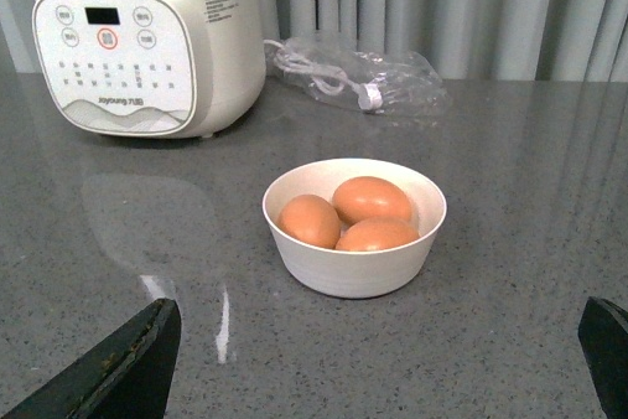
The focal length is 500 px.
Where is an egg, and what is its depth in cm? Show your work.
Position in the image: (309, 220)
Edge pixels: (285, 206), (340, 234)
Span in the image = √((340 − 285)² + (234 − 206)²) = 62 px
Actual span ≈ 4.2 cm
Depth = focal length × actual span / span in the image = 500 × 4.2 / 62 = 33.9 cm
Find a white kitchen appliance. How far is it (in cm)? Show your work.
Position in the image: (146, 19)
Edge pixels: (34, 25), (256, 3)
Span in the image = √((256 − 34)² + (25 − 3)²) = 223 px
Actual span ≈ 20.7 cm
Depth = focal length × actual span / span in the image = 500 × 20.7 / 223 = 46.4 cm
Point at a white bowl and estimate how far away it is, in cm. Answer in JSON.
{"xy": [352, 275], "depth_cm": 28.7}
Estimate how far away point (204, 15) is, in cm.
44.2
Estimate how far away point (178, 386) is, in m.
0.252
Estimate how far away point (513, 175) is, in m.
0.453
